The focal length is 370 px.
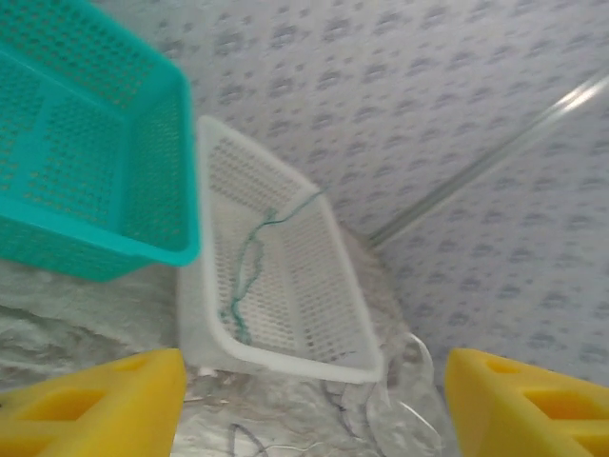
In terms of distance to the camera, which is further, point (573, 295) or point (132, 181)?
point (573, 295)

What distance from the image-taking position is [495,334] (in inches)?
32.03

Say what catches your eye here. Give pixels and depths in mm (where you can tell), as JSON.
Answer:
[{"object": "green cable", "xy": [243, 276]}, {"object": "white basket", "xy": [285, 286], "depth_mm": 582}]

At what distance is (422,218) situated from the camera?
40.12 inches

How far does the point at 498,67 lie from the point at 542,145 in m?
0.254

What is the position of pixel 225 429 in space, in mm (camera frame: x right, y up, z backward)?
(-83, -200, -369)

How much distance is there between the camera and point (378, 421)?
0.570 meters

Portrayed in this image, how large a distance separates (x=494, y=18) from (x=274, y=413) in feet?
2.383

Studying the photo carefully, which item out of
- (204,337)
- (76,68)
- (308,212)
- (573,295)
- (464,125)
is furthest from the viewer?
(464,125)

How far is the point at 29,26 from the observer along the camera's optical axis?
0.430 meters

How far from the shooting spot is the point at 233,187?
58.4cm

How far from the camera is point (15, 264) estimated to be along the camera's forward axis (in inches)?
12.30

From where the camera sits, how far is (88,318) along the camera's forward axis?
331mm

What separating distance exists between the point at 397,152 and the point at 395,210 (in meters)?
0.217

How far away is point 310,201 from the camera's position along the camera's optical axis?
0.645m

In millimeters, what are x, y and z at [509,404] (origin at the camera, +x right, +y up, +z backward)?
(35, -31, -65)

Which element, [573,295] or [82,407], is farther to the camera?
[573,295]

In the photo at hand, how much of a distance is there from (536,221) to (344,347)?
60.2cm
